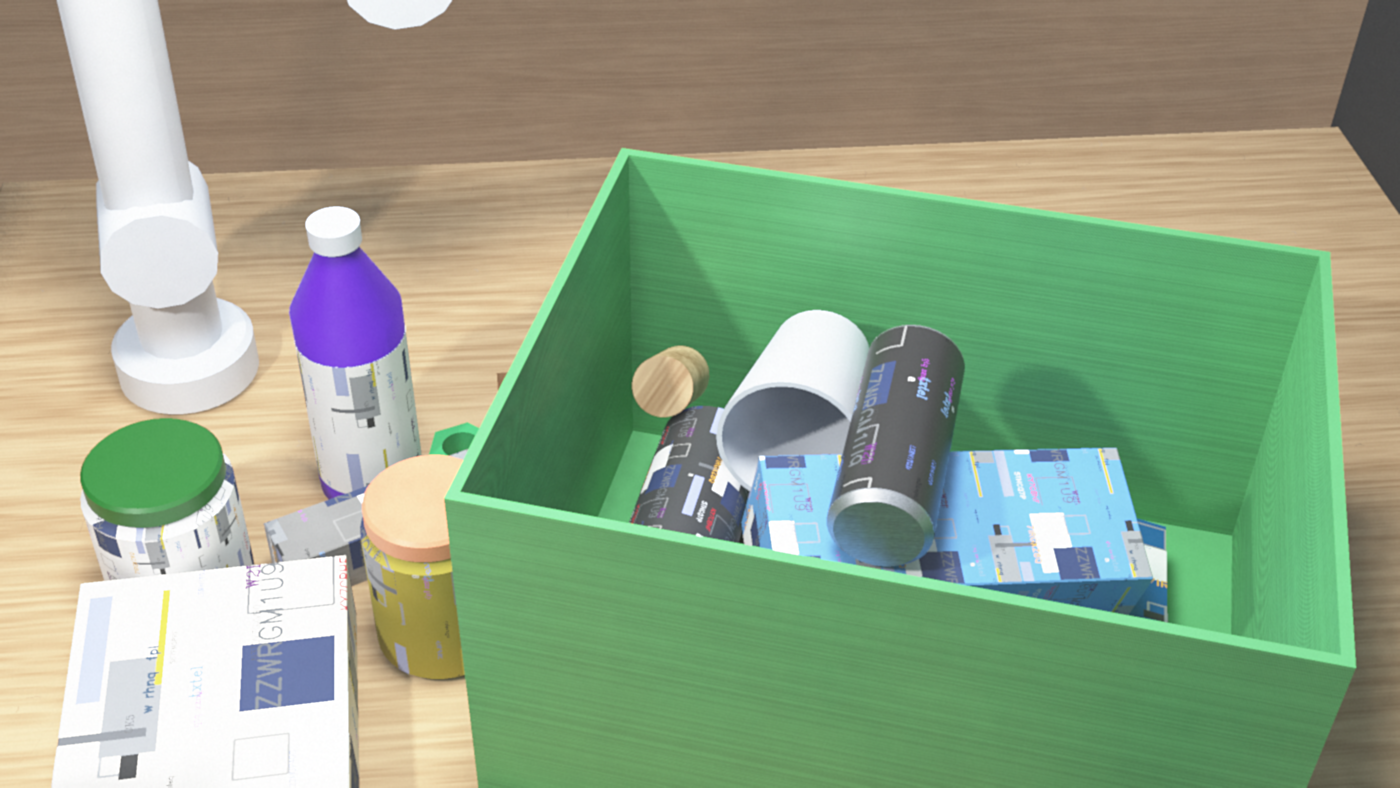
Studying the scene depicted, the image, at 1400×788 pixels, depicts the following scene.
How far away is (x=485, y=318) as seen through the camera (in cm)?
122.5

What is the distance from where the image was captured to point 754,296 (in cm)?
103.5

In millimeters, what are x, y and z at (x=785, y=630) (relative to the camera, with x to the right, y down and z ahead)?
(39, 108, 777)

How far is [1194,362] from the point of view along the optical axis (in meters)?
0.99

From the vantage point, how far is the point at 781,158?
4.549 ft

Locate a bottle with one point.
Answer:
[352, 358]

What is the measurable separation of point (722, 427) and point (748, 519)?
0.05 m

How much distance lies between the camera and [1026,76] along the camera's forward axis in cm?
276.5

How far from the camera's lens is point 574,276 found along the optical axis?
91.5cm

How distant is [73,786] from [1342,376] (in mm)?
859

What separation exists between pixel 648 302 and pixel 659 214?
68 millimetres

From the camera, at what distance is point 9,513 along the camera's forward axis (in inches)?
42.14

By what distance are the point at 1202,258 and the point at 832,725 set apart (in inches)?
13.48

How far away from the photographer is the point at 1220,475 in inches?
40.85

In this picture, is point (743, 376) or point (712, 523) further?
point (743, 376)

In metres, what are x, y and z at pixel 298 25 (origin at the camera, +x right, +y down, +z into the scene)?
(-0.674, -0.618, 2.858)

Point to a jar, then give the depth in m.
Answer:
(163, 502), 0.939 m

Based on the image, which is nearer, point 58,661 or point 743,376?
point 58,661

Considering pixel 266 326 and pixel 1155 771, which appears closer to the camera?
pixel 1155 771
